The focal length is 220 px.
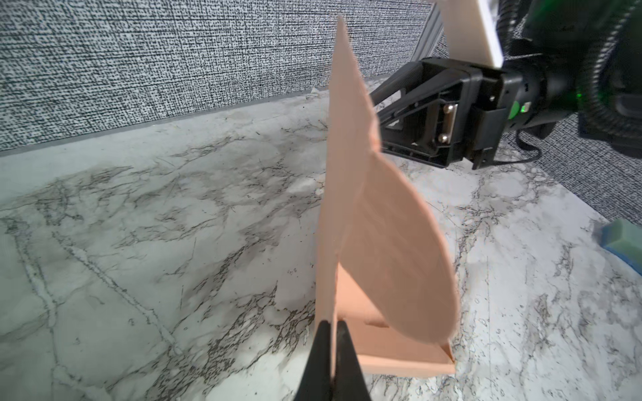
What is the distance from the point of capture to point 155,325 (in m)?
0.20

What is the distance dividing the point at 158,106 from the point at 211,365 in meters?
0.35

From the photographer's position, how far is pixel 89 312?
7.48 inches

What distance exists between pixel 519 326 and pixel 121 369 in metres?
0.41

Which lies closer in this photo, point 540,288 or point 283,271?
point 283,271

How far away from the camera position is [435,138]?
17.7 centimetres

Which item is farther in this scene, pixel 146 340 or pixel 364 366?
pixel 146 340

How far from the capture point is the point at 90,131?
1.015 ft

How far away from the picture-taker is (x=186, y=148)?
307 mm

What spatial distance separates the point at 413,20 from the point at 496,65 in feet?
1.73

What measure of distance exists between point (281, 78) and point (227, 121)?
0.15 meters

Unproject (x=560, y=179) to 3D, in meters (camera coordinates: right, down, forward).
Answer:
(0.544, -0.059, 0.532)

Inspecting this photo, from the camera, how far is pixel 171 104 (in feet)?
1.15

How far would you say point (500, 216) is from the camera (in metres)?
0.38

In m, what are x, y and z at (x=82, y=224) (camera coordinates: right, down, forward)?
(-0.251, 0.018, 0.226)

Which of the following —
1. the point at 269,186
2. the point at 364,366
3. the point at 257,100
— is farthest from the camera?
the point at 257,100

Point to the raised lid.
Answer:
(392, 243)

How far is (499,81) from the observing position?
0.493ft
